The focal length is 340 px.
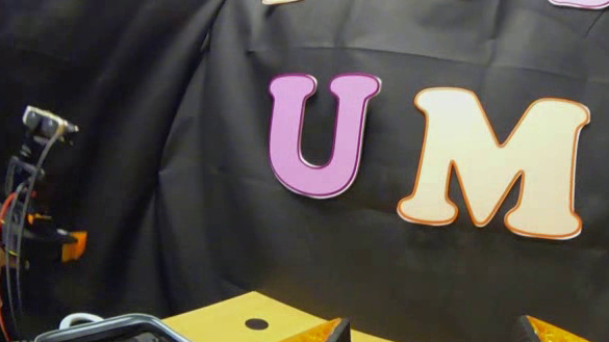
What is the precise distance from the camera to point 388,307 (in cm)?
68.5

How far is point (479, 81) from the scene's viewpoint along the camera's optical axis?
617 millimetres

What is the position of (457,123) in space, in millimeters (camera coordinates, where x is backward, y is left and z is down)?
(-627, -308, -116)

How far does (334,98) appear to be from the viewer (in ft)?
2.61

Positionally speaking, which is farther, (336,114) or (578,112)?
(336,114)

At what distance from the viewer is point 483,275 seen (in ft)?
1.88

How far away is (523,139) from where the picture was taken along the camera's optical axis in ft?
1.81

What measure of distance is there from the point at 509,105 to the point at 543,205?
0.25m

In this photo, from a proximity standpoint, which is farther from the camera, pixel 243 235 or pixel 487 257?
pixel 243 235

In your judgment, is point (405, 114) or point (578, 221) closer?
point (578, 221)

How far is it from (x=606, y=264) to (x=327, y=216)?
629 mm

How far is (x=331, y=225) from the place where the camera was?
2.528 feet

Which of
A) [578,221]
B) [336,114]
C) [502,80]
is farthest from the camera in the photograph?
[336,114]

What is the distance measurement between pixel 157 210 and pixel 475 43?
43.25 inches

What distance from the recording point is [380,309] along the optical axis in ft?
2.28

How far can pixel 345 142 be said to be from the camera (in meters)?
0.76

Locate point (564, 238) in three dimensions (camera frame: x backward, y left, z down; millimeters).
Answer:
(-484, -487, 152)

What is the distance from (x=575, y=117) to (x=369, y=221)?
51.3cm

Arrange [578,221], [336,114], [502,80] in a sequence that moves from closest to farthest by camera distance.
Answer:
[578,221] < [502,80] < [336,114]

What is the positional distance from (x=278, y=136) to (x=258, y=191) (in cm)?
17.1

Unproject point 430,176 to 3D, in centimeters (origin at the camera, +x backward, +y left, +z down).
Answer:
(-64.6, -25.6, 1.2)

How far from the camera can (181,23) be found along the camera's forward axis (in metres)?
1.02

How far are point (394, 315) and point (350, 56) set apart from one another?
712 millimetres
